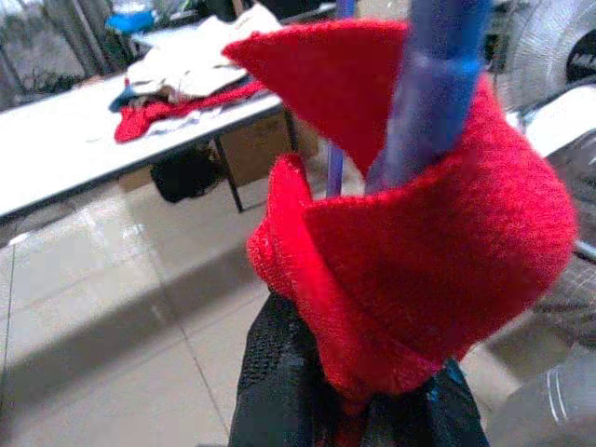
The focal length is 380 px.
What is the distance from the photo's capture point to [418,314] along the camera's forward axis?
5.4cm

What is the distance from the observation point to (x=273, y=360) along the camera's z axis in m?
0.062

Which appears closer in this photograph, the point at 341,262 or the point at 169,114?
the point at 341,262

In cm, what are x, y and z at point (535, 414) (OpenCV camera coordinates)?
(26.6, 21.6, 43.1)

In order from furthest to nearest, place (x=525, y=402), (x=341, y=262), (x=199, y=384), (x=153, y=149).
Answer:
1. (x=199, y=384)
2. (x=153, y=149)
3. (x=525, y=402)
4. (x=341, y=262)

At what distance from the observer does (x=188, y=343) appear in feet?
3.667

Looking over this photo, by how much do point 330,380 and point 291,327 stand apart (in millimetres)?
11

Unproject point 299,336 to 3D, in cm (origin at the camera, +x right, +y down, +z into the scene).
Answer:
(-0.1, 1.9, 6.3)

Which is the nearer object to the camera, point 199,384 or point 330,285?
point 330,285

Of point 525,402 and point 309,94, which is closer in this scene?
point 309,94

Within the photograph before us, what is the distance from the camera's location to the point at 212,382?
1.014 metres

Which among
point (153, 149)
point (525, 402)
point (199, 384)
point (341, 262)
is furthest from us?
point (199, 384)

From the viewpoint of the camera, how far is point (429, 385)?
0.060m

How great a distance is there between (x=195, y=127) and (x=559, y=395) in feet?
2.331

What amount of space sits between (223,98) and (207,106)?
3.8cm

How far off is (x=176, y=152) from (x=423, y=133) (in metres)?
0.735

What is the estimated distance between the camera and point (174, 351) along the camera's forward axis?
1101 millimetres

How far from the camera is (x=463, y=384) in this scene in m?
0.067

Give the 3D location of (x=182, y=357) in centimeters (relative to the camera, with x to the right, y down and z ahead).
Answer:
(-34.6, 37.9, 108.4)

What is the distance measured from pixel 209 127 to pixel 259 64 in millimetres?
726

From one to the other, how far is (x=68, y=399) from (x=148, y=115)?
811mm

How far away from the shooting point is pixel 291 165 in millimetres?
65

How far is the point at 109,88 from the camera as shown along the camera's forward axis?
1.032m
